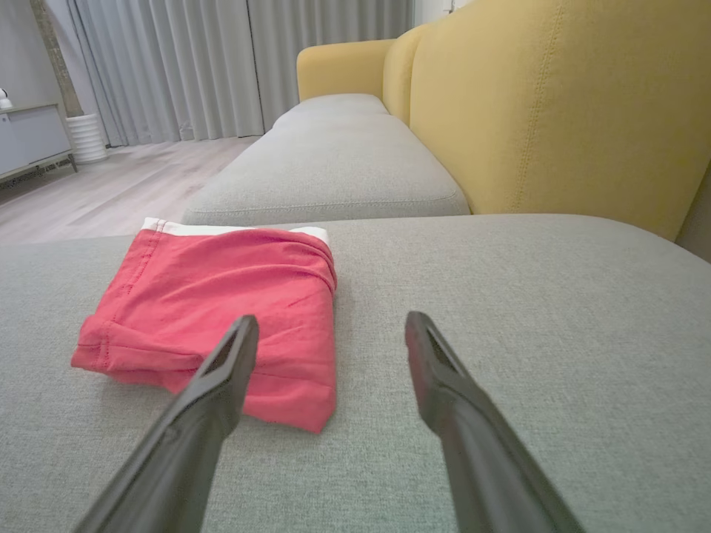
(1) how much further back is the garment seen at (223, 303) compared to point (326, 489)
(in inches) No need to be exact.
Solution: The garment seen at (223, 303) sits 3 inches further back.
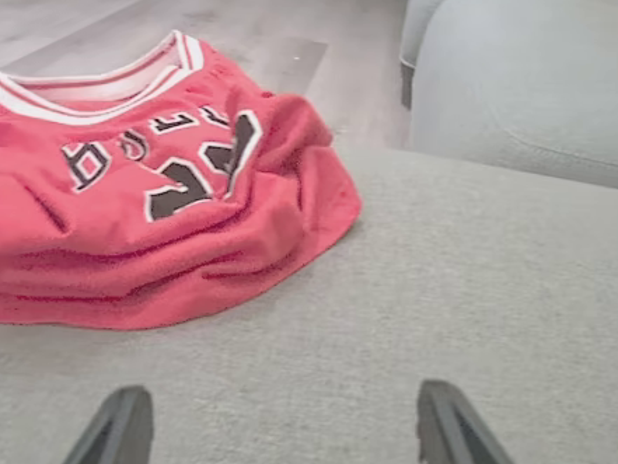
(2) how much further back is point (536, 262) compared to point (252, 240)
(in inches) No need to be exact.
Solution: Point (536, 262) sits 3 inches further back.
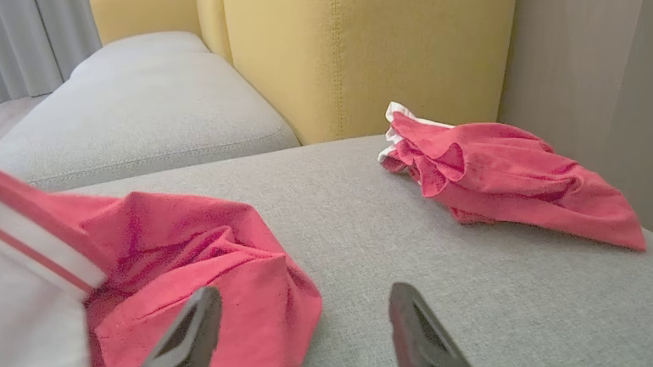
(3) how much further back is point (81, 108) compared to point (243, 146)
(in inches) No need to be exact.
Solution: Point (81, 108) sits 6 inches further back.
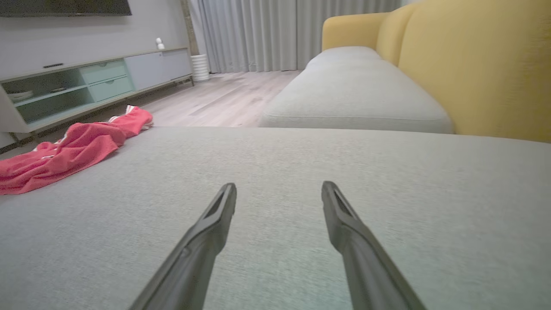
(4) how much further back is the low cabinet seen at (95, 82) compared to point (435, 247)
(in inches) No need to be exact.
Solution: The low cabinet seen at (95, 82) sits 64 inches further back.
